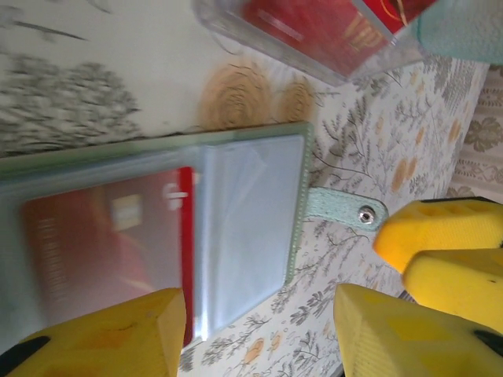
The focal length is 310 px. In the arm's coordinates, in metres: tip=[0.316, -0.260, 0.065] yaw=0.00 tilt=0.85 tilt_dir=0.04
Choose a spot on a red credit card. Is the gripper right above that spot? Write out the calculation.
Red credit card: at (111, 243)
Where the gripper would land: (181, 251)
Error right in the image ≈ -0.025 m
Error up in the image ≈ 0.015 m
Image right, in the arm's axes = (cos(yaw), sin(yaw)) = (cos(0.00), sin(0.00)) = (1.000, 0.000)
Image up, in the arm's axes = (-sin(yaw), cos(yaw)) = (0.000, 1.000)
Move = error right × image right + error up × image up = -0.025 × (1.000, 0.000) + 0.015 × (0.000, 1.000) = (-0.025, 0.015) m
Goal = tip + move = (0.316, -0.260) + (-0.025, 0.015) = (0.291, -0.245) m
Distance to move = √((-0.025)² + 0.015²) = 0.029 m
Lined up (within 0.02 m)? 0.029 ≥ 0.02, so no
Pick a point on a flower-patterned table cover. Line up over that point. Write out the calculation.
Flower-patterned table cover: at (97, 71)
Where the gripper would land: (181, 251)
Error right in the image ≈ -0.015 m
Error up in the image ≈ 0.066 m
Image right, in the arm's axes = (cos(yaw), sin(yaw)) = (cos(0.00), sin(0.00)) = (1.000, 0.000)
Image up, in the arm's axes = (-sin(yaw), cos(yaw)) = (0.000, 1.000)
Move = error right × image right + error up × image up = -0.015 × (1.000, 0.000) + 0.066 × (0.000, 1.000) = (-0.015, 0.066) m
Goal = tip + move = (0.316, -0.260) + (-0.015, 0.066) = (0.301, -0.194) m
Distance to move = √((-0.015)² + 0.066²) = 0.068 m
Lined up before the move (within 0.02 m)? 0.068 ≥ 0.02, so no
